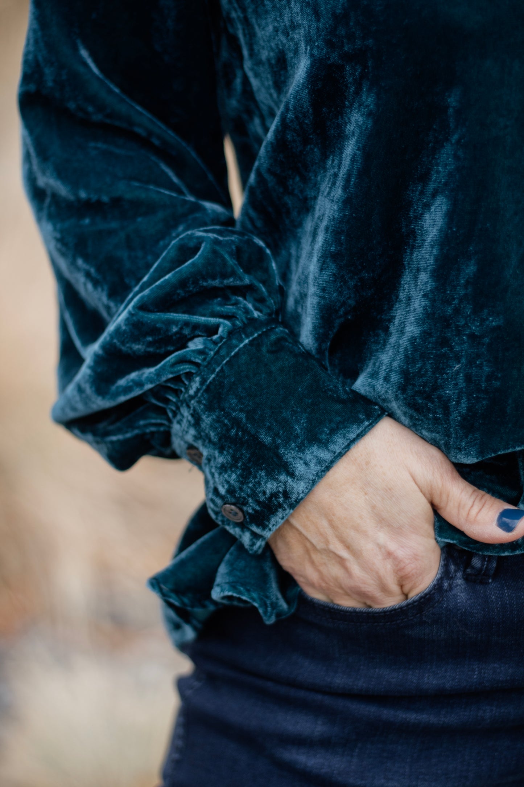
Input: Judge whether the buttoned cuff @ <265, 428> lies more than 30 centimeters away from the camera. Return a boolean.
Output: True
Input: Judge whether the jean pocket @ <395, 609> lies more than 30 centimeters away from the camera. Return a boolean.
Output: True
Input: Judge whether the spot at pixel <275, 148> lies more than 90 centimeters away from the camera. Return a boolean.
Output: False
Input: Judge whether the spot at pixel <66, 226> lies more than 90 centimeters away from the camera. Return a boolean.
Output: False
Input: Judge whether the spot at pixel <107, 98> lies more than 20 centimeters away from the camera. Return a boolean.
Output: True
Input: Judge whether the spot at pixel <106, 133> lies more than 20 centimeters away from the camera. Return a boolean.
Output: True
